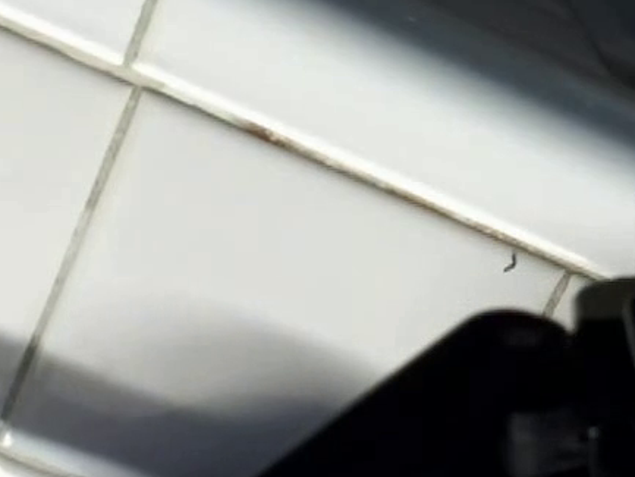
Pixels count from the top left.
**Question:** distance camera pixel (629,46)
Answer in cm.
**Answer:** 45

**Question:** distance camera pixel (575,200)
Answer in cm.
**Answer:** 26

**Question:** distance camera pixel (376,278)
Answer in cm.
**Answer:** 27

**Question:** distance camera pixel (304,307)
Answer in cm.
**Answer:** 28

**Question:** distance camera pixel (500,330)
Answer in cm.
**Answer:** 12

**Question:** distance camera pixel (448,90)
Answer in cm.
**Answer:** 25

